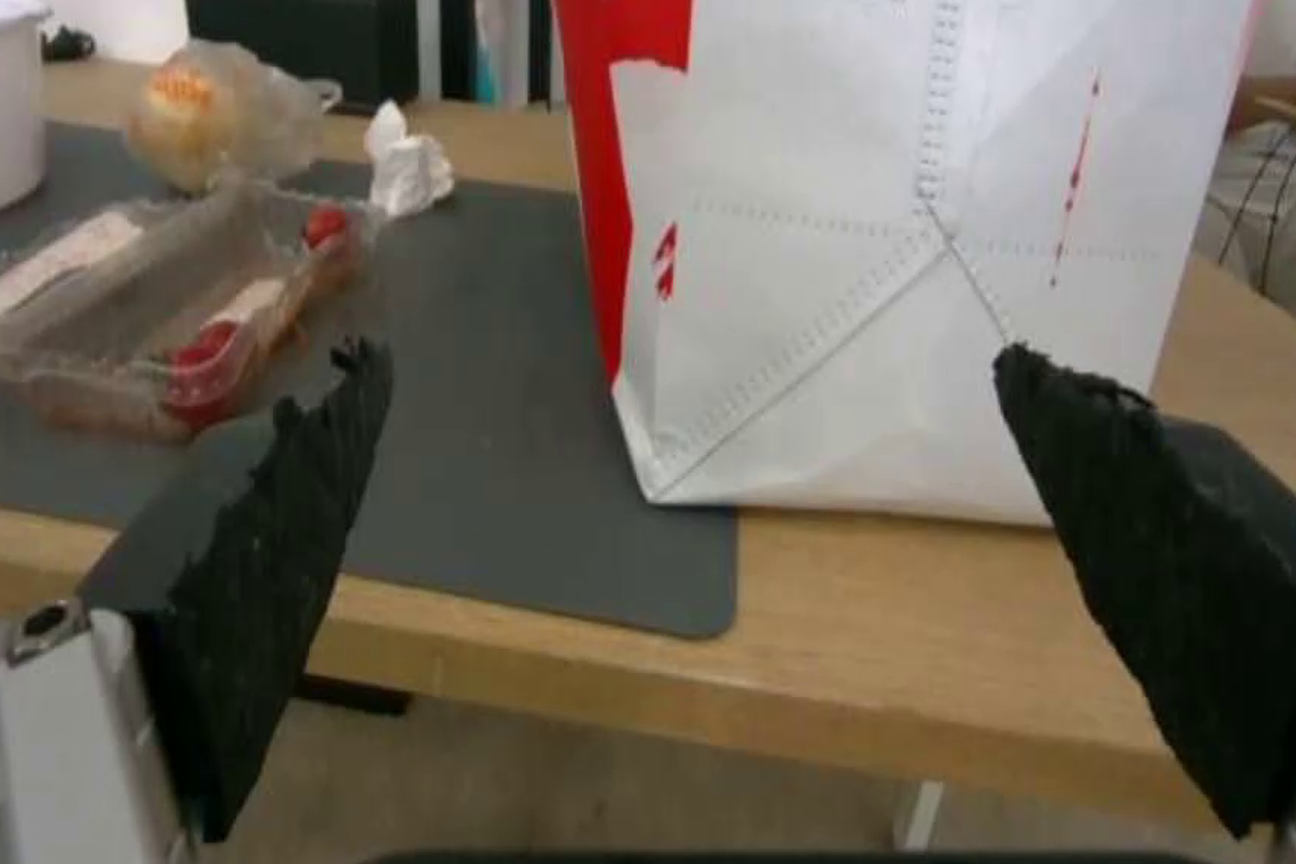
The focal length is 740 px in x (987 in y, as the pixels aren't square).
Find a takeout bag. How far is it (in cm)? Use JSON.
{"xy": [881, 126], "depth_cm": 25.7}
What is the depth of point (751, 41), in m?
0.252
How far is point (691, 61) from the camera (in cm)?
25.7
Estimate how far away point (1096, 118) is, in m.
0.259
